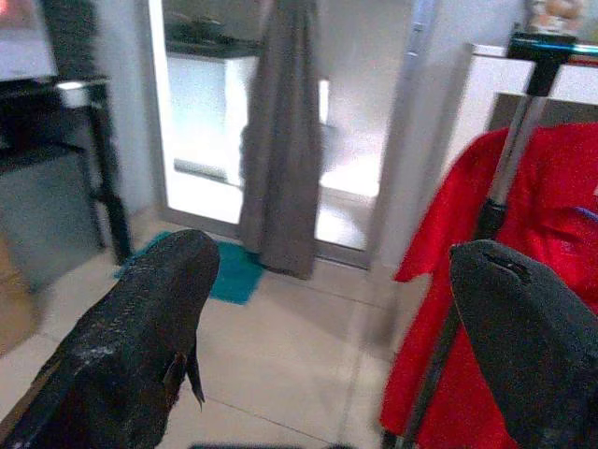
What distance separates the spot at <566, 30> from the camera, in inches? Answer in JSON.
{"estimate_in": 36.3}
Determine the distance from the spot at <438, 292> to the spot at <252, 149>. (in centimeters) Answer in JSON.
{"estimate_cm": 76.5}
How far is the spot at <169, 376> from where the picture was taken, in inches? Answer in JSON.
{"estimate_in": 2.9}
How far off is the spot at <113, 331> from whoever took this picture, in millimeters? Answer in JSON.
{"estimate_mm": 63}
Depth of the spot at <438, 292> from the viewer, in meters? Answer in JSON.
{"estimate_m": 0.599}
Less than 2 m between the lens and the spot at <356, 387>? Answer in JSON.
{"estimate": true}
